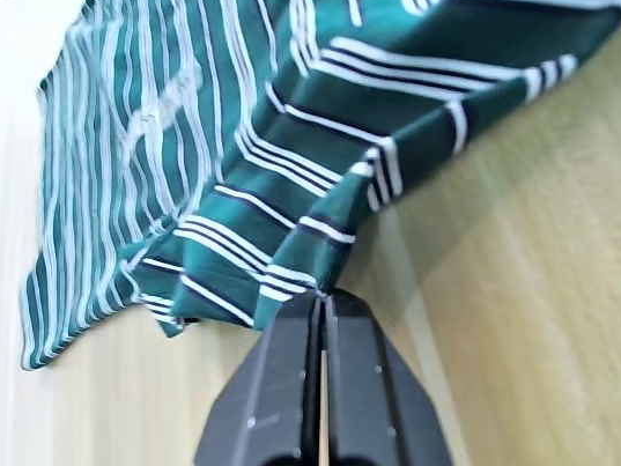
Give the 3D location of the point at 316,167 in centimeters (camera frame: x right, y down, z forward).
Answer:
(0.2, -2.2, 11.8)

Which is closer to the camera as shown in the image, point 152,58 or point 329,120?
point 329,120

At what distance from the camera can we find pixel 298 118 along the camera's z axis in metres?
0.117

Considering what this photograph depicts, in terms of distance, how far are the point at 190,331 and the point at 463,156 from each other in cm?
14.2

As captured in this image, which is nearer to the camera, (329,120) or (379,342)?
(379,342)

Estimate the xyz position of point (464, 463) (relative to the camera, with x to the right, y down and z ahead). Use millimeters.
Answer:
(41, 61, 89)

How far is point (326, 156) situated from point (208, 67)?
0.354ft

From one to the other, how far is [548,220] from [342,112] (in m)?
0.064

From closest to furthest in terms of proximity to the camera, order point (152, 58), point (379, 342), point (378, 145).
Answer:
point (379, 342), point (378, 145), point (152, 58)

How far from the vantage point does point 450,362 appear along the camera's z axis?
9.6cm

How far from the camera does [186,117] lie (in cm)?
19.3

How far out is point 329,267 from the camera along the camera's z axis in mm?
97

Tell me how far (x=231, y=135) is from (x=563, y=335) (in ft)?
0.475

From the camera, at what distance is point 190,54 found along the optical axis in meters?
0.199

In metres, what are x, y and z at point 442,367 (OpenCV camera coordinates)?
(0.038, 0.038, 0.097)

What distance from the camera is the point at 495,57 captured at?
0.292 ft

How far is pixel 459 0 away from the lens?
0.282ft

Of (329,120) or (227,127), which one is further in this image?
(227,127)

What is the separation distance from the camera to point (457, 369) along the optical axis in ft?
0.309

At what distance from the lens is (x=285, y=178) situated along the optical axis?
12.4 centimetres

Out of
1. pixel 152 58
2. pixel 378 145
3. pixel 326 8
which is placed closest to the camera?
pixel 378 145

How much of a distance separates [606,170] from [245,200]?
105mm

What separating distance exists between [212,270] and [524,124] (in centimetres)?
10.9
